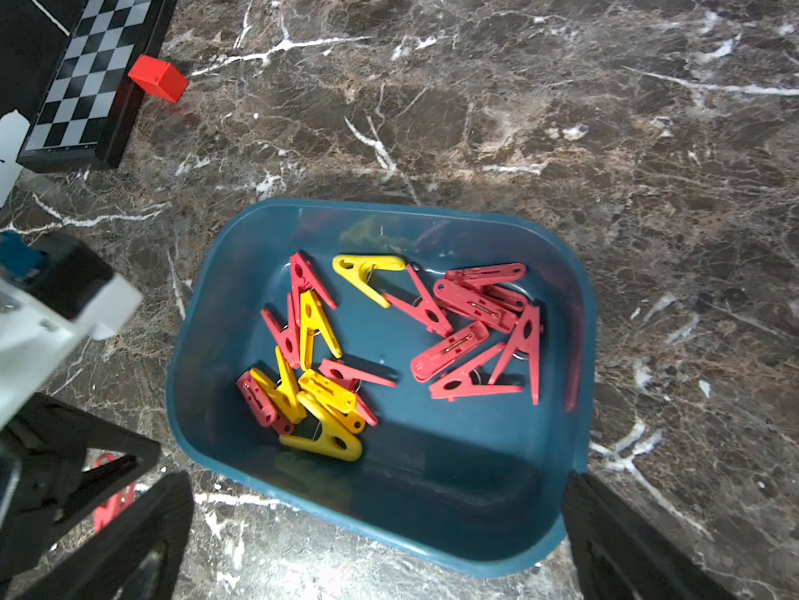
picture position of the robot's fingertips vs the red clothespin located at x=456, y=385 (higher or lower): lower
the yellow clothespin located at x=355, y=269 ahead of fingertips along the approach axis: 19.6 cm
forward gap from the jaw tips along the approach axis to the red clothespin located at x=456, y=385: 13.1 cm
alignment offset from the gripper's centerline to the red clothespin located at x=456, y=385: right 5.3 cm; down 8.6 cm
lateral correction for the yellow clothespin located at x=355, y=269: left
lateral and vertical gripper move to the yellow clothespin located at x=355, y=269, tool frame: left 1.6 cm; down 3.7 cm
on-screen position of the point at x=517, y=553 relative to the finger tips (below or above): below
